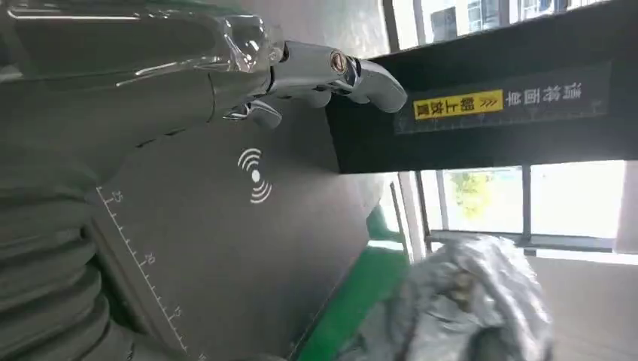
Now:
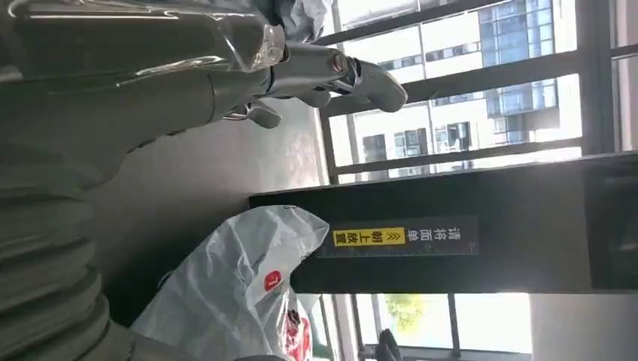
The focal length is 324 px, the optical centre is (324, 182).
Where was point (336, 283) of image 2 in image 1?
[420, 160]
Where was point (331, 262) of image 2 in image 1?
[411, 137]
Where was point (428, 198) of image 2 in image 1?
[539, 49]
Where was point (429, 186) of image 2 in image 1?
[542, 32]
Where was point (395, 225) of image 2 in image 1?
[490, 88]
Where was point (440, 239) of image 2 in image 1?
[551, 100]
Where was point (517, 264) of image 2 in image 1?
out of view
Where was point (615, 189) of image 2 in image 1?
out of view
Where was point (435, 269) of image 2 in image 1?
[539, 137]
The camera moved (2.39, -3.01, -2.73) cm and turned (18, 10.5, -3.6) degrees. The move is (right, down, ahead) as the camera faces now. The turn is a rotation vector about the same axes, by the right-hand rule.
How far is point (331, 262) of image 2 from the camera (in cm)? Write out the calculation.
Same point in image 1: (411, 137)
Lens distortion: small
With the camera's turn undone = (411, 137) rotated by (-18, -10.5, 3.6) degrees = (349, 243)
Parallax in y = 243 - 262 = -19 px
Pixels from centre = 243 - 182 = 61 px
Depth = (focal length * move down - pixels from centre * move ahead) / parallax = (324 * (-3.01) - 61 * (-2.73)) / (-19) = (-975.24 - (-166.53)) / (-19) = -808.71 / (-19) = 42.6 cm
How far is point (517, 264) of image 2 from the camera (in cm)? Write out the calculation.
Same point in image 1: out of view, so can't triangulate
Depth by eye ≈ 35.5 cm
